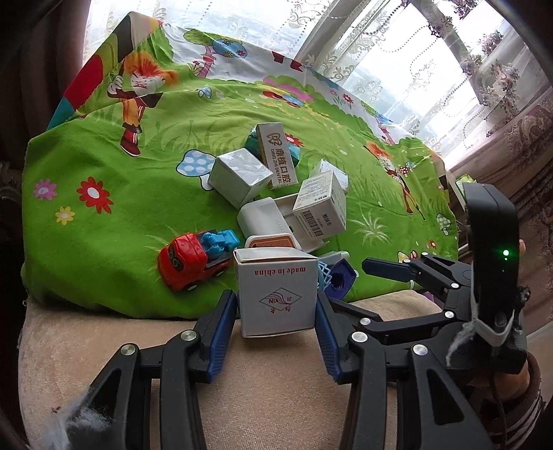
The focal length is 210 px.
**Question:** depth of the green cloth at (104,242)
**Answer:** 114mm

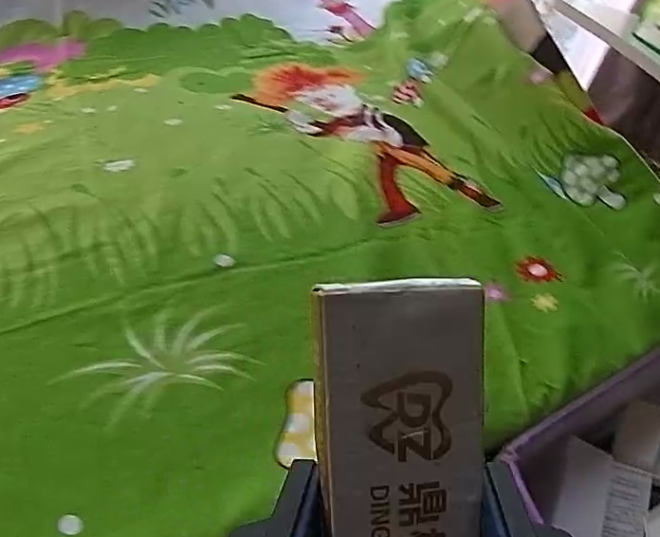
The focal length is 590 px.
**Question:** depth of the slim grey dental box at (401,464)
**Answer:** 98mm

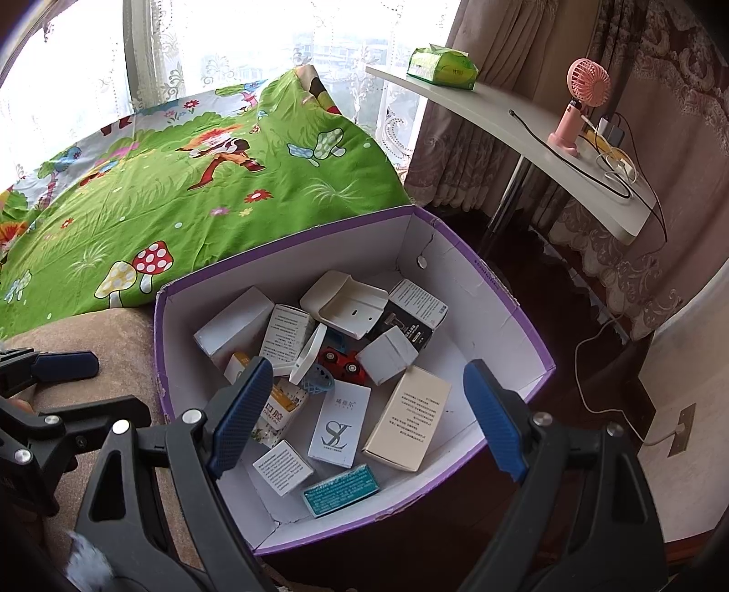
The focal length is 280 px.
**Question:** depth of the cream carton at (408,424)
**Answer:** 227mm

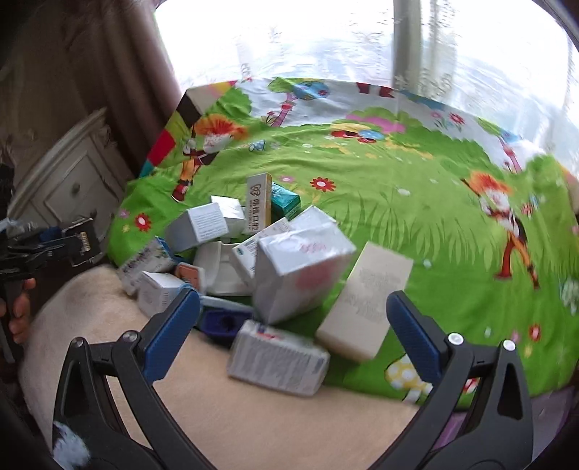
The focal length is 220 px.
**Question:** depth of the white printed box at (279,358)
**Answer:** 138mm

